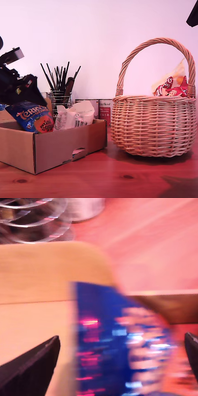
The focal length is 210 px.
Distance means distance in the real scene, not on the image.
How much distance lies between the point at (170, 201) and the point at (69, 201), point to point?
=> Around 186 millimeters
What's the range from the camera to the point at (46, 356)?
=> Around 114 millimeters
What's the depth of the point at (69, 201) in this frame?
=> Around 314 millimeters
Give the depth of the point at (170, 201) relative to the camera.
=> Around 370 millimeters
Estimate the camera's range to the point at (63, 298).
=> Around 196 millimeters
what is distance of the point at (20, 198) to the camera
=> Around 249 millimeters
